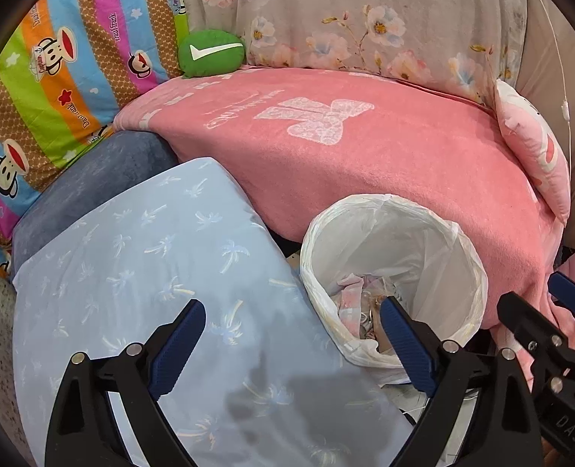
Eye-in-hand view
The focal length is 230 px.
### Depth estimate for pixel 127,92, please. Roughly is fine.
71 centimeters

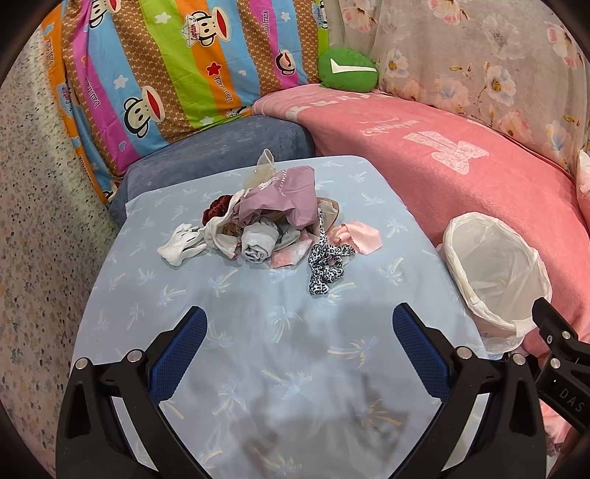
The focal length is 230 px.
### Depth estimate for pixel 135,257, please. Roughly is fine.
37 centimeters

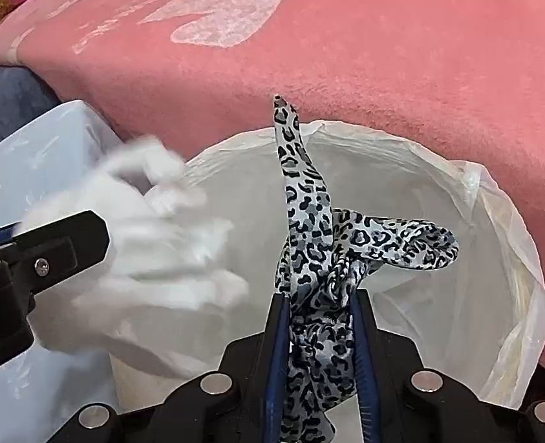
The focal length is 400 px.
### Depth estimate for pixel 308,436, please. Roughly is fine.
11 centimeters

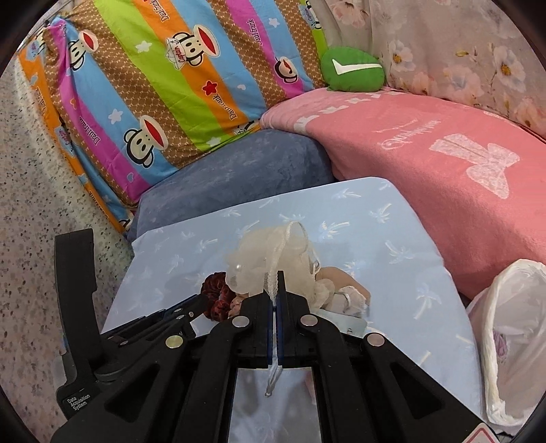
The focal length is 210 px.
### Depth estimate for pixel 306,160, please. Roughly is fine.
69 centimeters

